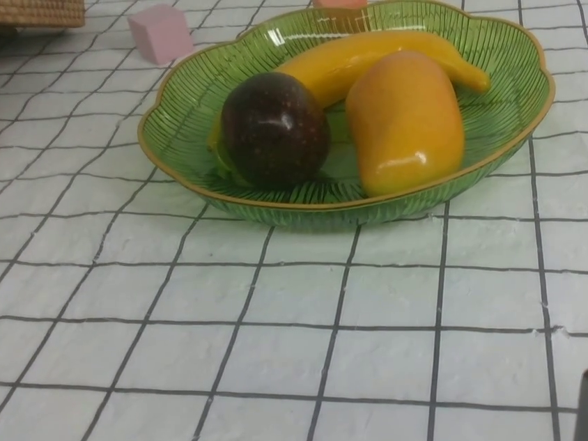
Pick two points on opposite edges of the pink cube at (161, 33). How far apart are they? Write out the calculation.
True size ~ 4.5 cm
Opposite edges: (136, 43), (187, 24)
Apparent size = sqrt((187 - 136)**2 + (43 - 24)**2) = 54 px
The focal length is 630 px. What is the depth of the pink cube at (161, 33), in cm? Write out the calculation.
Depth = focal length * true size / apparent size = 630 * 4.5 / 54 = 52.5 cm
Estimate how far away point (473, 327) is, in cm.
28.6
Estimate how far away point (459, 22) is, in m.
0.45
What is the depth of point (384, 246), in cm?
33.3
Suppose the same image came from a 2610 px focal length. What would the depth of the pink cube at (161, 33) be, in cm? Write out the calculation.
Depth = focal length * true size / apparent size = 2610 * 4.5 / 54 = 217.5 cm
